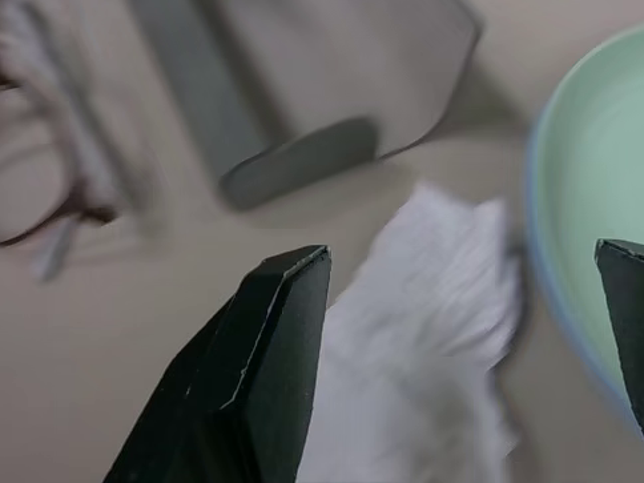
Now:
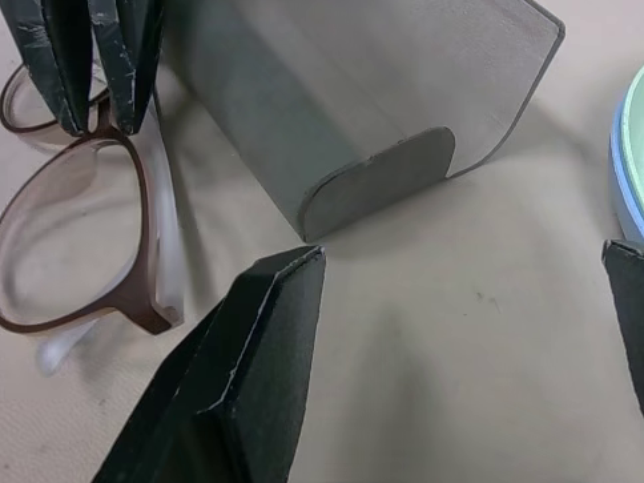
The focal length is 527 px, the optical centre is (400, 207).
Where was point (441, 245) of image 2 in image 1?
[361, 220]
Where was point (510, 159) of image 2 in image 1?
[448, 139]
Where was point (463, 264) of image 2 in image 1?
[378, 238]
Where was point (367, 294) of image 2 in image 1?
hidden
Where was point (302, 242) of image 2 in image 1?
[237, 211]
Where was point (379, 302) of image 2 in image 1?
hidden
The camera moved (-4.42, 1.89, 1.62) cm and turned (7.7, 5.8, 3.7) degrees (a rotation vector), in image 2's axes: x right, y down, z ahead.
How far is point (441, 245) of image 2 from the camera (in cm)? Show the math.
In image 1: (361, 220)
Lens distortion: small
Corrected for the turn = (361, 220) rotated by (-7.7, -5.8, -3.7) degrees = (309, 297)
Disparity in x = 309 - 441 = -132 px
Pixels from centre = 309 - 400 = -91 px
Depth = (focal length * move right - pixels from centre * move ahead) / disparity = (527 * (-4.42) - (-91) * 1.62) / (-132) = (-2329.34 - (-147.42)) / (-132) = -2181.92 / (-132) = 16.5 cm
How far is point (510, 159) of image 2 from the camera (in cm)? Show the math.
In image 1: (448, 139)
Lens distortion: small
Corrected for the turn = (448, 139) rotated by (-7.7, -5.8, -3.7) degrees = (392, 209)
Disparity in x = 392 - 510 = -118 px
Pixels from centre = 392 - 400 = -8 px
Depth = (focal length * move right - pixels from centre * move ahead) / disparity = (527 * (-4.42) - (-8) * 1.62) / (-118) = (-2329.34 - (-12.96)) / (-118) = -2316.38 / (-118) = 19.6 cm
